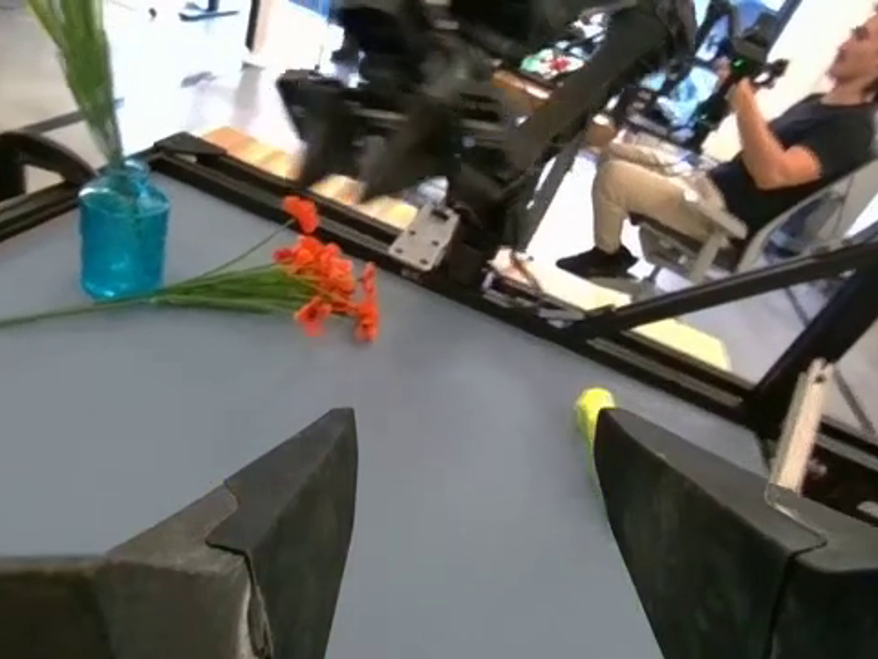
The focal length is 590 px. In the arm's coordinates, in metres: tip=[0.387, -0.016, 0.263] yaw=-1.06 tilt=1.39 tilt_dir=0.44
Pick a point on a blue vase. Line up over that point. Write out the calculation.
Blue vase: at (121, 200)
Going straight down, the gripper lands: below the image
Offset right in the image: about -0.202 m
Offset up in the image: about 0.356 m
Image right, in the arm's axes = (cos(yaw), sin(yaw)) = (cos(-1.06), sin(-1.06)) = (0.489, -0.872)
Image up, in the arm's axes = (-sin(yaw), cos(yaw)) = (0.872, 0.489)
Move = offset right * image right + offset up * image up = -0.202 * (0.489, -0.872) + 0.356 * (0.872, 0.489) = (0.212, 0.350) m
New position = tip + move = (0.387, -0.016) + (0.212, 0.350) = (0.599, 0.334) m
Distance to move = sqrt(0.212^2 + 0.350^2) = 0.409 m
Lined up before moving (within 0.02 m)? 0.409 >= 0.02, so no
